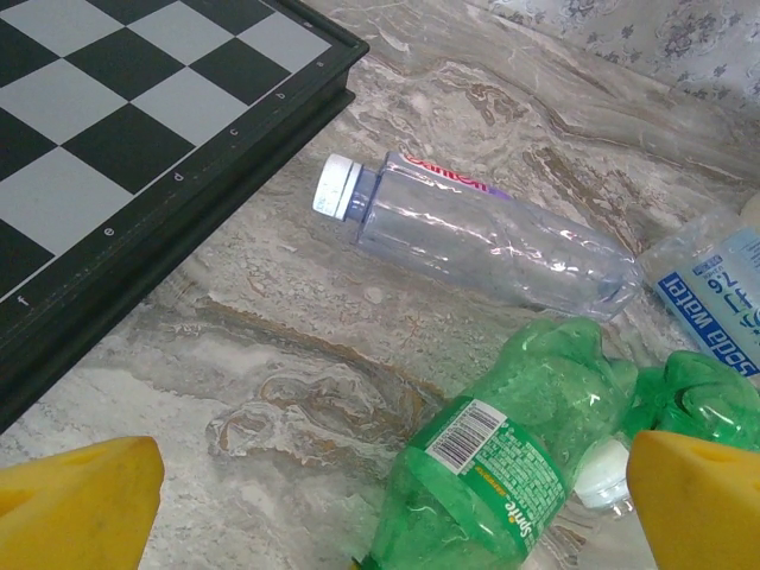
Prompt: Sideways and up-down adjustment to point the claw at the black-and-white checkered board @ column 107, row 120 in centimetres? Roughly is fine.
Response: 13 cm left and 5 cm up

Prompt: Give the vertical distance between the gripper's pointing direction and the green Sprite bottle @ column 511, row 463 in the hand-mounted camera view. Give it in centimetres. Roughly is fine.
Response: 6 cm down

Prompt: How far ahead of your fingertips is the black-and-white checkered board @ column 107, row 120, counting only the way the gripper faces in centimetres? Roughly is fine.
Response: About 15 cm

